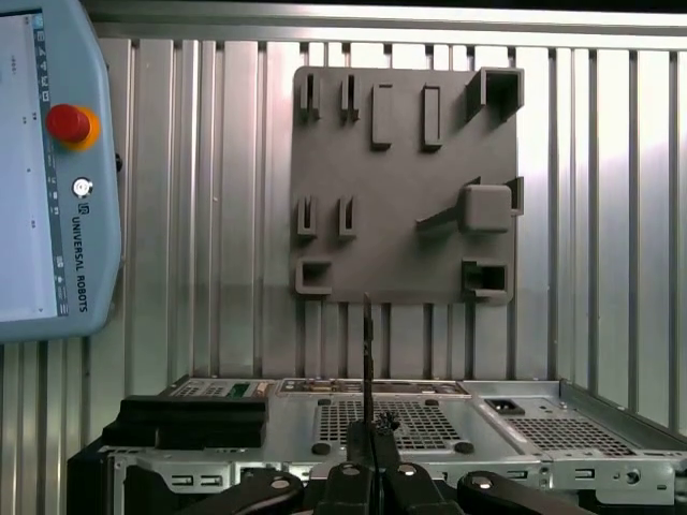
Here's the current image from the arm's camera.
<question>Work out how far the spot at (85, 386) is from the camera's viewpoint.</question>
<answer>Looks like 39.0 centimeters.</answer>
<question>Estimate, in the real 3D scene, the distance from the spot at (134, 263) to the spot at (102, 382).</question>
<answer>They're about 11.4 centimeters apart.</answer>
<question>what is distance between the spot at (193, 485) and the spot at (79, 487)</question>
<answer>Somewhere around 5.9 centimeters.</answer>
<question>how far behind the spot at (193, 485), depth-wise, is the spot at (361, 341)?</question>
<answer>About 17.4 centimeters.</answer>
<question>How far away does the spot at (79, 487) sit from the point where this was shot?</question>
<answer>Estimated at 22.0 centimeters.</answer>
